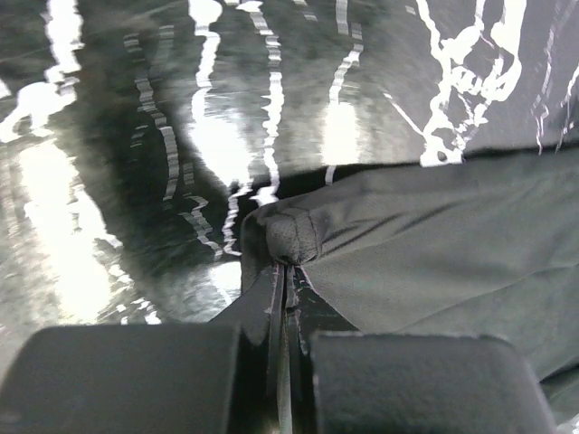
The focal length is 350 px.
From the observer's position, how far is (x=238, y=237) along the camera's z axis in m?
0.15

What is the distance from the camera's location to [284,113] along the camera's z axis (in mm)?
135

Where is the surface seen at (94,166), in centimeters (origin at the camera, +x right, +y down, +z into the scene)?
(-6.5, -1.8, 11.6)

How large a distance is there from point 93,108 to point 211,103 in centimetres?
3.7

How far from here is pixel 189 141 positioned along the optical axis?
125mm

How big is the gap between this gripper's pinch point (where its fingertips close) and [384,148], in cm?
6.9

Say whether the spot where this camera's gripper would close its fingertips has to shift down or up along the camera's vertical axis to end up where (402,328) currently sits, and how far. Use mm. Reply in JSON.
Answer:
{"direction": "down", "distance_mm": 43}

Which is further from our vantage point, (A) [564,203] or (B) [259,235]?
(A) [564,203]

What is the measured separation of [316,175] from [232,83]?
5.1 cm

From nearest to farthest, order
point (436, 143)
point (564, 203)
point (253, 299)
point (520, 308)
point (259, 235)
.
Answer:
1. point (253, 299)
2. point (259, 235)
3. point (436, 143)
4. point (564, 203)
5. point (520, 308)

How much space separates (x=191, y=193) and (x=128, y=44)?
0.172 feet

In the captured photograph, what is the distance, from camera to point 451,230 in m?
0.19

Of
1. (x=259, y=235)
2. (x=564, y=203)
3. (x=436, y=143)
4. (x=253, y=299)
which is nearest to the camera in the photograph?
(x=253, y=299)

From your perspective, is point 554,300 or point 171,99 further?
point 554,300

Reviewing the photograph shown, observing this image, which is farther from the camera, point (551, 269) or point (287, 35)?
point (551, 269)

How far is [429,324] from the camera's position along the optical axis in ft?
0.69

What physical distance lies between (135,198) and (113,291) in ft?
0.13

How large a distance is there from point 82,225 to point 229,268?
0.06 metres

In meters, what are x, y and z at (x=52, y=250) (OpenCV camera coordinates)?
(-0.082, 0.011, 0.120)

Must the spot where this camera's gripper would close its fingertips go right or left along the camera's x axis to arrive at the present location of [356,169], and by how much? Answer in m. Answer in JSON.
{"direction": "right", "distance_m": 0.032}

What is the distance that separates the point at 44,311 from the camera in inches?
5.00

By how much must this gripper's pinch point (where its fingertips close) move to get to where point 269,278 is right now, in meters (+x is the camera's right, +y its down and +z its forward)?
(-0.005, 0.000, -0.034)

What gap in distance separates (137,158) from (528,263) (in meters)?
0.24

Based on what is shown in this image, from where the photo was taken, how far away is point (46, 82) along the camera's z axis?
10.2 centimetres

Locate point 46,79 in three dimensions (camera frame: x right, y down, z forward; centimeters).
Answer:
(-7.1, -4.1, 10.2)

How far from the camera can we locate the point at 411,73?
5.93 inches

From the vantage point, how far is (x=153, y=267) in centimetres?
13.8
